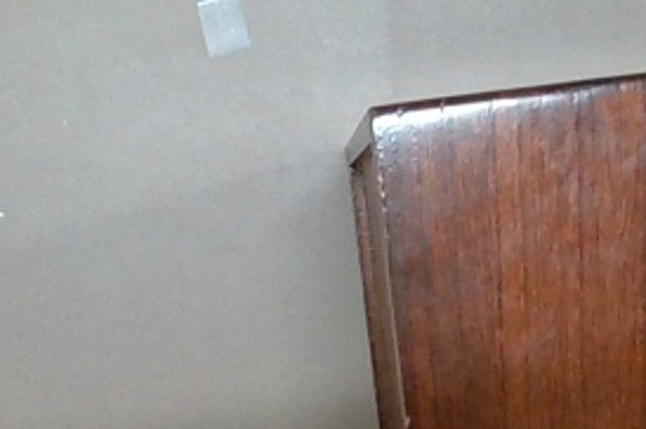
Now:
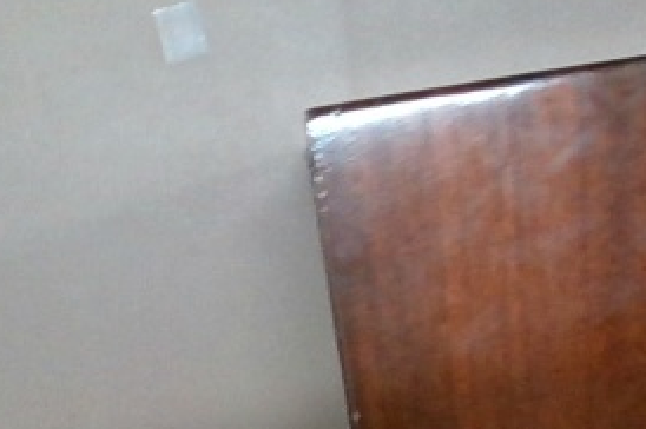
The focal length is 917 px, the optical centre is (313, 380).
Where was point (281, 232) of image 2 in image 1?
[317, 231]
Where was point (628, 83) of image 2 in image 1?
out of view
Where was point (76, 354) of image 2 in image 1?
[105, 348]
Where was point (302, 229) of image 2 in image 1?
[339, 229]
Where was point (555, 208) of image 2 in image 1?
[618, 216]
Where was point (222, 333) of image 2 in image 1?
[254, 331]
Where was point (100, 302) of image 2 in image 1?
[131, 296]
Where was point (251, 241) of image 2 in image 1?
[286, 239]
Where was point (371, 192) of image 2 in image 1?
[433, 193]
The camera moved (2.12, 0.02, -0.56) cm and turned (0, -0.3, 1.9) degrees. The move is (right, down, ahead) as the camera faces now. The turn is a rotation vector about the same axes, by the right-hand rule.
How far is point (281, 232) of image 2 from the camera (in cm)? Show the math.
Match in image 1: (317, 231)
Lens distortion: small
Corrected for the turn = (317, 231) rotated by (0, 0.3, -1.9) degrees = (317, 231)
Parallax in x = 317 − 281 = 36 px
Pixels from centre = 317 − 313 = 4 px
Depth = (focal length × move right − pixels from centre × move ahead) / parallax = (917 × 2.12 − 4 × (-0.56)) / 36 = (1944.04 − (-2.24)) / 36 = 1946.28 / 36 = 54.1 cm
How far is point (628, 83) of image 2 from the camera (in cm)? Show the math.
Match in image 1: out of view, so can't triangulate
Depth by eye ≈ 32.6 cm
